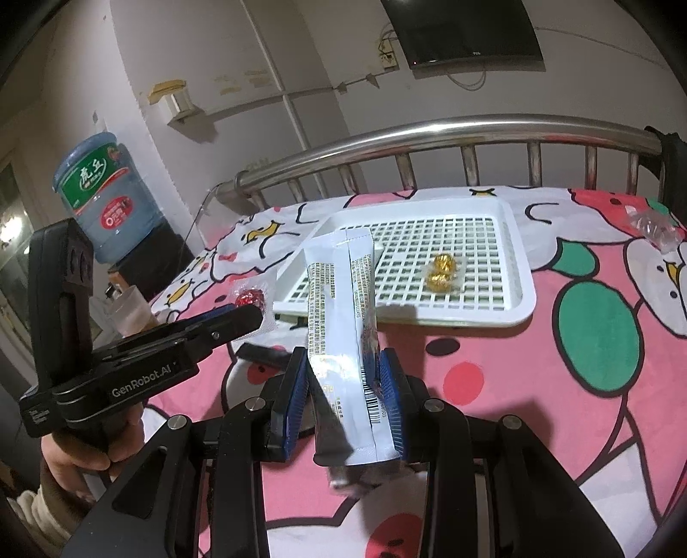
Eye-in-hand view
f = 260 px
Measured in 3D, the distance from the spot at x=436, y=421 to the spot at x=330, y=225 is 17 inches.
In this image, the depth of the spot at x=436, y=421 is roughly 3 inches.
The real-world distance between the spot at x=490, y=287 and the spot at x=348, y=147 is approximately 16 inches.
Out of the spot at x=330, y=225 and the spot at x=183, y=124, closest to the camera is the spot at x=330, y=225.
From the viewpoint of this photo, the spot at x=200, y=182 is 26 inches away.
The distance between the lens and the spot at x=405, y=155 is 19 inches.
